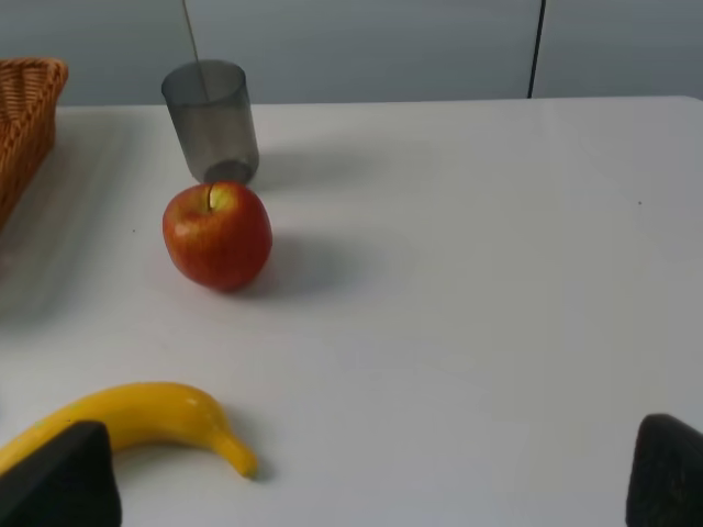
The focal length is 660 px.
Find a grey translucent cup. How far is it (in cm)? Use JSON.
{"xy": [211, 122], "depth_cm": 54.5}
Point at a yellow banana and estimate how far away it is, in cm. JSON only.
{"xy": [132, 423], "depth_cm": 39.5}
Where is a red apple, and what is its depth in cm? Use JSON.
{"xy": [218, 236], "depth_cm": 46.1}
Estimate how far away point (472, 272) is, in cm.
50.9
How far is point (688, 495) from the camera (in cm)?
9.9
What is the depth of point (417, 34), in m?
0.839
